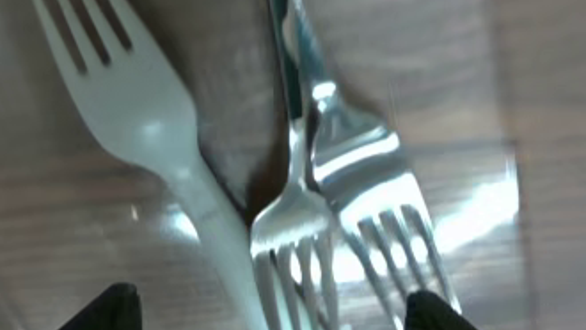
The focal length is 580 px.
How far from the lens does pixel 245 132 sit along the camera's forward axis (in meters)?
0.161

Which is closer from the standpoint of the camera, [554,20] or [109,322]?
[109,322]

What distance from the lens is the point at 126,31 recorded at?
0.144 meters

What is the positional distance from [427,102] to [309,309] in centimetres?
7.8

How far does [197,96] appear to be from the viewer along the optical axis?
15.5 cm

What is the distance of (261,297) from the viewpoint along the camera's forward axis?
189 mm

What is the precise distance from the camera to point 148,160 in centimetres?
16.3

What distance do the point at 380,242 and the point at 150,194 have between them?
0.072 metres

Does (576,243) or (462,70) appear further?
(576,243)

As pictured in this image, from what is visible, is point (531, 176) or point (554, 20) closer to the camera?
point (554, 20)

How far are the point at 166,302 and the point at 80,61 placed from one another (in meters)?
0.083

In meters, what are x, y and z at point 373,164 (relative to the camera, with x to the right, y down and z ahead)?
(0.023, -0.001, 0.170)

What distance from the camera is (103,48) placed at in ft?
0.480

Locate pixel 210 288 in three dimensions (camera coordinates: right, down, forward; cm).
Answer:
(-2.6, 3.9, 18.6)

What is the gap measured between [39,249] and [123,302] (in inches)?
3.99

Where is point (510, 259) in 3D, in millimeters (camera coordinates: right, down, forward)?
(69, 30, 190)

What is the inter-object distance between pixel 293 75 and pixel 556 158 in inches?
3.28

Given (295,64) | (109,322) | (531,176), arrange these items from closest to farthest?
(109,322) < (295,64) < (531,176)

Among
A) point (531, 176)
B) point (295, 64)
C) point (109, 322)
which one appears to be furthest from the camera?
point (531, 176)

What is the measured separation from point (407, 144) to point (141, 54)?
0.079m

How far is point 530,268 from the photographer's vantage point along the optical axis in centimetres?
19.3

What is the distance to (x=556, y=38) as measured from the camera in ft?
0.510

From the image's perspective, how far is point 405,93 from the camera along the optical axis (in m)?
0.160
